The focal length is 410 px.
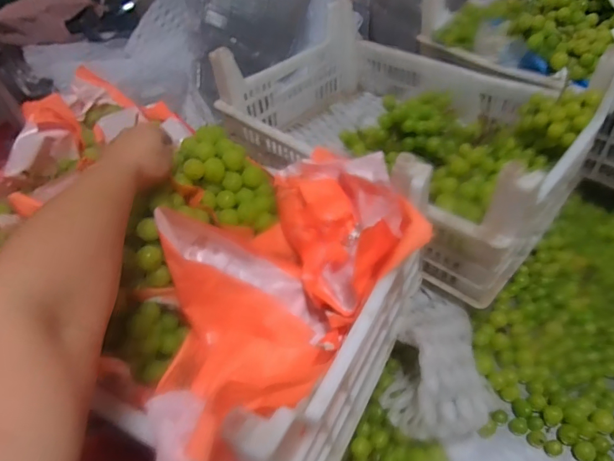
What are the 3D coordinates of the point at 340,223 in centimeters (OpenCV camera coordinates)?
(4.6, -0.8, 53.7)

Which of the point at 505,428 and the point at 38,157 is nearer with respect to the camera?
the point at 505,428

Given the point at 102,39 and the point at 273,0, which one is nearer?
the point at 273,0

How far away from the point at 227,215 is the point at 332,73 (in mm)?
550

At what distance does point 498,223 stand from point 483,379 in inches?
9.37

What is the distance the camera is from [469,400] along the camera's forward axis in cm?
47.8

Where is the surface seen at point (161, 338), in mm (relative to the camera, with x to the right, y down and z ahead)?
(-177, 136, 519)

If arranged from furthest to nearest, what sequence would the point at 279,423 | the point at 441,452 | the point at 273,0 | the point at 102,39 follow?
the point at 102,39, the point at 273,0, the point at 441,452, the point at 279,423

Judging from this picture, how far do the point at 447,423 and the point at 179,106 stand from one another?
92.5cm

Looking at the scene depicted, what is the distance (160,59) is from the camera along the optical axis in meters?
1.172

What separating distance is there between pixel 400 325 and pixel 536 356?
0.698 feet

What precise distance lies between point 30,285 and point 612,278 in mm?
755

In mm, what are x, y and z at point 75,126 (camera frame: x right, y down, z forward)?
(-340, -151, 658)

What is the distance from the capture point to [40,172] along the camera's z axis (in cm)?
63.9

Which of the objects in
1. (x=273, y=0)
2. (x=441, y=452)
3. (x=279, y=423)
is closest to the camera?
(x=279, y=423)

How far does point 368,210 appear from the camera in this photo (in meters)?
0.507

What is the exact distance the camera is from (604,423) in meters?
0.495

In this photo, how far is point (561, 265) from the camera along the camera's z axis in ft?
2.211

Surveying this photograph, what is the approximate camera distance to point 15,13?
4.082 ft

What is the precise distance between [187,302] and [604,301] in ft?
2.037

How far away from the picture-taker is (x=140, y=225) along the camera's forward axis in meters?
0.507

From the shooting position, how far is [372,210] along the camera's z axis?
500mm

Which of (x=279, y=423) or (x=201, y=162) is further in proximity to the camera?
(x=201, y=162)
